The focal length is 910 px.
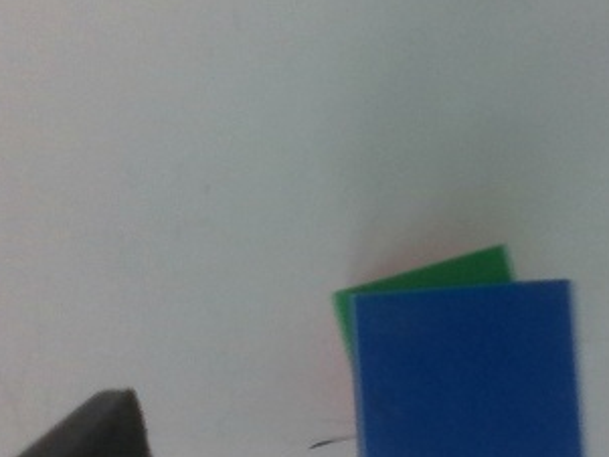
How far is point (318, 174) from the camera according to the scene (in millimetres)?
346

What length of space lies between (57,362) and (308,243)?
9.8cm

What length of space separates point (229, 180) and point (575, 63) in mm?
141

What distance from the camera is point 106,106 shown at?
349 mm

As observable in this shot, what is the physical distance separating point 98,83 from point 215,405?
0.412 ft

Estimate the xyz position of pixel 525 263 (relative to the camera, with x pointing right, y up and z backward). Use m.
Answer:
(0.084, -0.014, -0.341)

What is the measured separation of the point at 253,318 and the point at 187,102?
8.4 cm

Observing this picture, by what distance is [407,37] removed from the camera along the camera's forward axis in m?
0.35

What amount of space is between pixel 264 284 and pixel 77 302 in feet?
0.22

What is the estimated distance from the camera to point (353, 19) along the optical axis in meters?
0.35

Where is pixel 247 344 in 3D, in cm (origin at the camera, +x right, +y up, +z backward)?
(-2.0, -4.3, -34.1)

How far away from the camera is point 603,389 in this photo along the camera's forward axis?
0.34 metres

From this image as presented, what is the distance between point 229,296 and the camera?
0.34m

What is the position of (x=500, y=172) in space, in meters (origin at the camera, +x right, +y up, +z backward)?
(0.075, 0.021, -0.344)

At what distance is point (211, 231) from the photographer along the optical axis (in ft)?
1.13

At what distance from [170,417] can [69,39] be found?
0.470 ft

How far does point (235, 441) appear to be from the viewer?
338mm

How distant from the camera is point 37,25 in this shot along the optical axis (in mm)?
351
